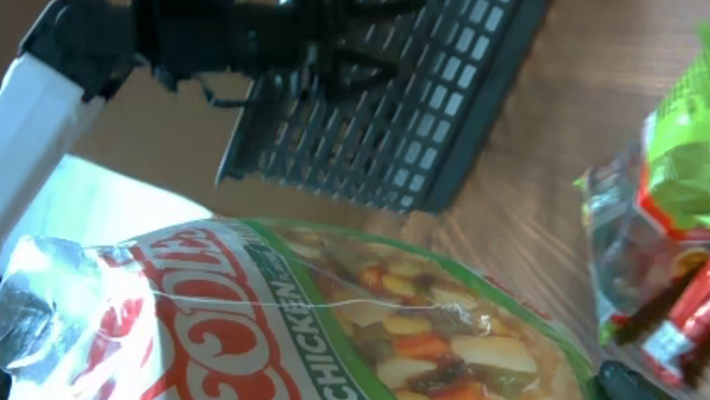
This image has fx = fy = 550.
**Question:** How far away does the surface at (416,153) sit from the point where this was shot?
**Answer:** 667 mm

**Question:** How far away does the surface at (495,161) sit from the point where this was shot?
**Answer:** 619 mm

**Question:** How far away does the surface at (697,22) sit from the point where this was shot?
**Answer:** 389 mm

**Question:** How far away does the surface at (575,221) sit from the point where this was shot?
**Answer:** 446 mm

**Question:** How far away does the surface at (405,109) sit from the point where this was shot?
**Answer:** 646 mm

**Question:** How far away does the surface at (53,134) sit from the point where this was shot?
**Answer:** 405 mm

